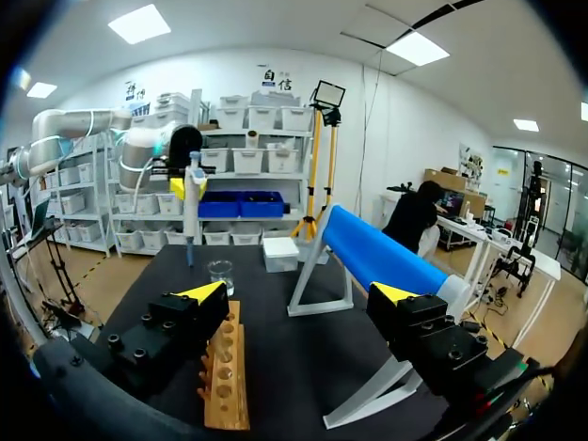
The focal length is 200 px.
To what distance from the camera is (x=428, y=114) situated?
245.6 centimetres

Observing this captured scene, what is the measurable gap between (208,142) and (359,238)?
7.292 ft

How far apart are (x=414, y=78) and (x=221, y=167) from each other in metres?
3.05

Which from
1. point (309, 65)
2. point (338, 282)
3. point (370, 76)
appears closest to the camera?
point (338, 282)

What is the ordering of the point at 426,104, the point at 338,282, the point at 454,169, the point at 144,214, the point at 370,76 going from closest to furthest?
1. the point at 338,282
2. the point at 144,214
3. the point at 370,76
4. the point at 426,104
5. the point at 454,169

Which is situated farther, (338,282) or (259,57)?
(259,57)

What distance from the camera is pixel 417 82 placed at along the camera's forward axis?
2133mm

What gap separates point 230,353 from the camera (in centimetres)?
23.4

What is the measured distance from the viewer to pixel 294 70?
77.84 inches

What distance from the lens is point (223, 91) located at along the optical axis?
6.284ft

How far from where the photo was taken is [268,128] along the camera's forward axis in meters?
1.73

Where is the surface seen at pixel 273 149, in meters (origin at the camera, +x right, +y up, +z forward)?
(-0.191, 0.641, 1.724)

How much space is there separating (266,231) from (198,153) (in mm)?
1989

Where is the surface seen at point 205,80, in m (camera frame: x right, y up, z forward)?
(-1.106, 1.709, 1.814)

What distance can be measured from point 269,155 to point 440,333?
184.9cm

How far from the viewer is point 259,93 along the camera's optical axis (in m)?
2.00

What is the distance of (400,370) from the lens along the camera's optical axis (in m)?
0.12

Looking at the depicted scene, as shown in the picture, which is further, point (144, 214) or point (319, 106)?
point (144, 214)

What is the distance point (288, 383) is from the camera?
10.14 inches

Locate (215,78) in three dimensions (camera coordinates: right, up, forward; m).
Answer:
(-0.973, 1.725, 1.835)

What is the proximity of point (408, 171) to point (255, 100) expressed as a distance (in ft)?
8.07

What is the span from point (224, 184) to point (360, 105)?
2070 millimetres

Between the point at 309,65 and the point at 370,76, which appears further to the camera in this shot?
the point at 370,76
